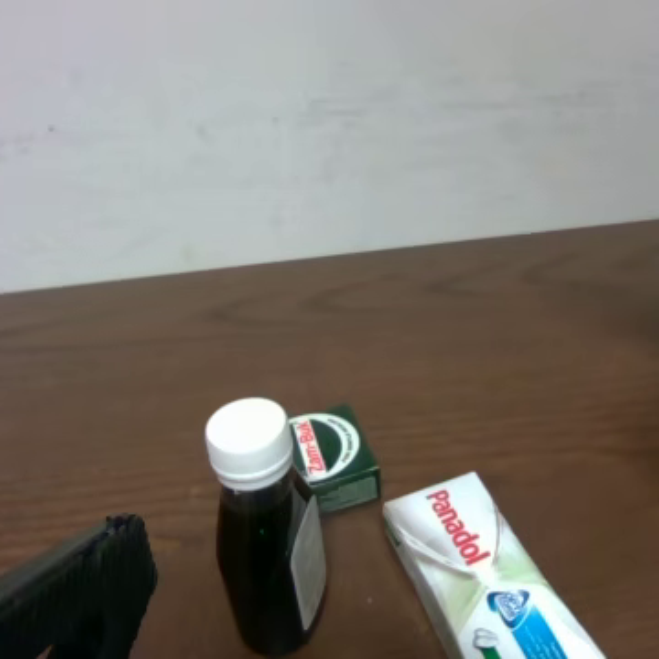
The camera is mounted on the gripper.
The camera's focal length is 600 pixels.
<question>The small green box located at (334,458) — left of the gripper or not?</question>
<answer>yes</answer>
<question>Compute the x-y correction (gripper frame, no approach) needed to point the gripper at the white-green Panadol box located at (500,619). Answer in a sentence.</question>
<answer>Aiming the tool tip at the white-green Panadol box located at (500,619) without moving forward requires 32 millimetres to the right and 130 millimetres down.</answer>
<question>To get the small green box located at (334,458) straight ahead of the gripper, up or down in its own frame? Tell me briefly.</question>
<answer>Move down.</answer>
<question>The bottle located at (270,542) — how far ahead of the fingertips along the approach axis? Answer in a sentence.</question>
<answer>Along where the gripper points, the separation between its tips and the bottle located at (270,542) is 91 millimetres.</answer>
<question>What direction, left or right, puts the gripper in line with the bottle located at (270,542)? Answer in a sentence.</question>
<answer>Aligning the TCP with the bottle located at (270,542) requires a shift to the left.</answer>
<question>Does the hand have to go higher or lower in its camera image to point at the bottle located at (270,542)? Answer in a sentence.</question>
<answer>In the wrist camera image, pointing straight at the bottle located at (270,542) requires the gripper to move down.</answer>
